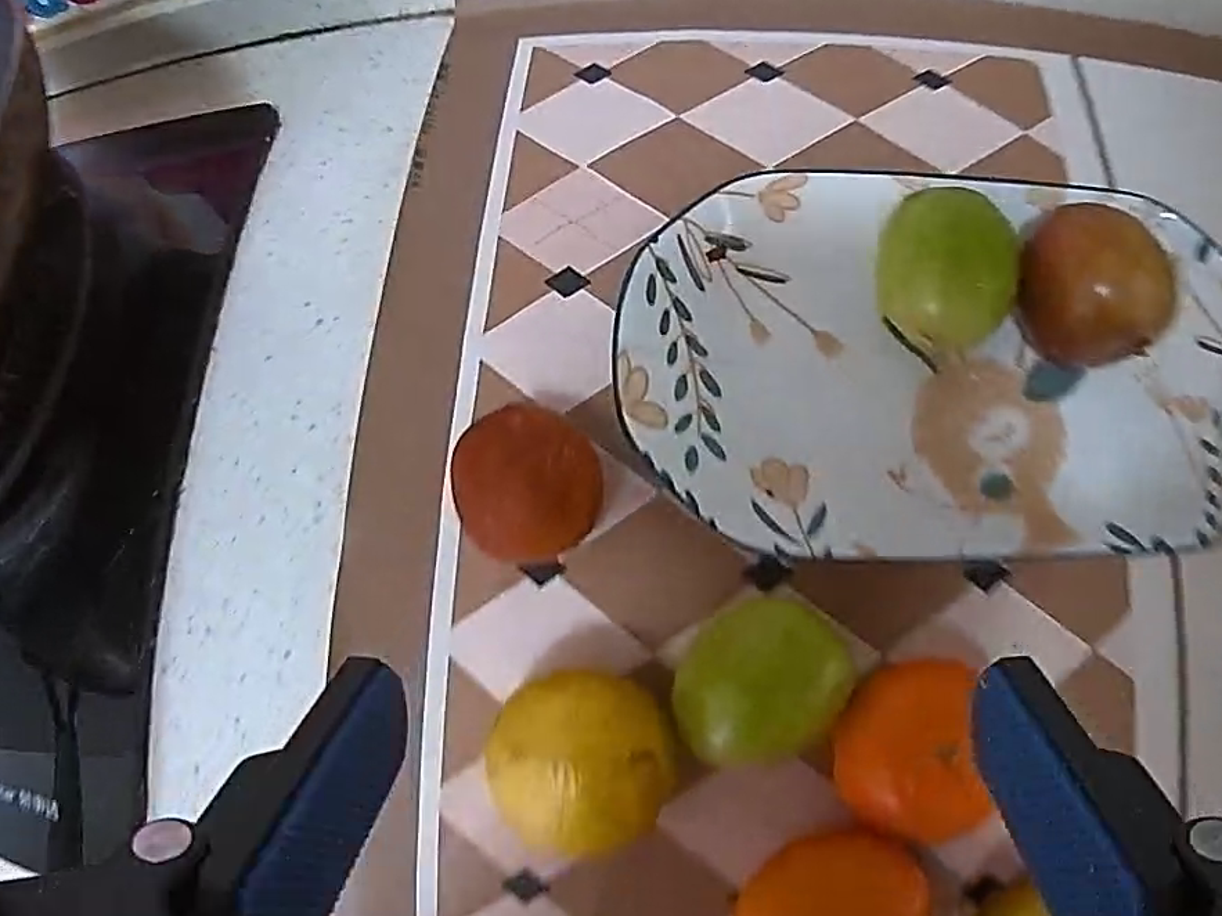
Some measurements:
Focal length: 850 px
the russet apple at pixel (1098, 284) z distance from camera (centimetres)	27
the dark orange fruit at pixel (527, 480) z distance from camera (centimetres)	27
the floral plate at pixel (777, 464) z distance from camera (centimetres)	31
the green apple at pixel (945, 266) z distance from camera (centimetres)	28
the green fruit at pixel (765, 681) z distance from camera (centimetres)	25
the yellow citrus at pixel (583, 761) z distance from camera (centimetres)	23
